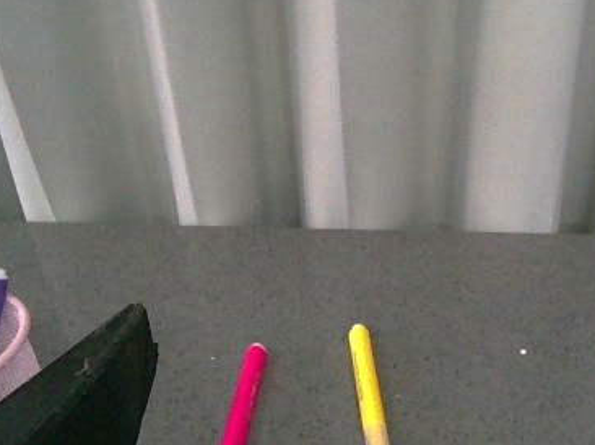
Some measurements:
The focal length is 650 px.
So how far away from us is the spot at pixel <306, 64> in this picture (inches)?
22.2 inches
What's the depth to the spot at pixel <421, 249> (inches)?
24.2 inches
Find the depth of the spot at pixel <573, 208>. Measure in inches.
25.3 inches
Give an estimate of the distance between the spot at pixel <462, 125> and the spot at pixel <171, 252>. Measure in inches.
12.0 inches
Is it the spot at pixel <171, 252> or the spot at pixel <486, 15> that's closer to the camera?
the spot at pixel <486, 15>
Measure the straight-line distance from the spot at pixel <573, 208> to the spot at pixel <311, 142>. Measure in inches.
11.0 inches
